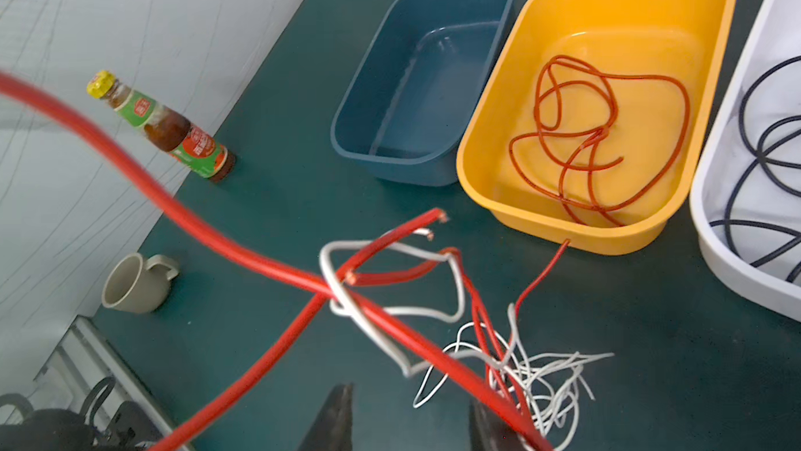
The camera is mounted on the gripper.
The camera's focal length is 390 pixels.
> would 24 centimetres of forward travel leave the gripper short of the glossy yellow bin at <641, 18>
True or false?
True
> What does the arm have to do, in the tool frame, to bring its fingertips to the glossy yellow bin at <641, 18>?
Right: 23.4 centimetres / up: 5.6 centimetres / forward: 34.8 centimetres
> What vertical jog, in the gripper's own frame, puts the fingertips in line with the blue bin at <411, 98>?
Down: 3.8 centimetres
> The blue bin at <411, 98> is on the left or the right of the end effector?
Right
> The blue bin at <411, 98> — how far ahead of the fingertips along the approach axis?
42.7 centimetres
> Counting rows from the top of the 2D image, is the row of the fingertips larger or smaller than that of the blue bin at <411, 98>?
Larger
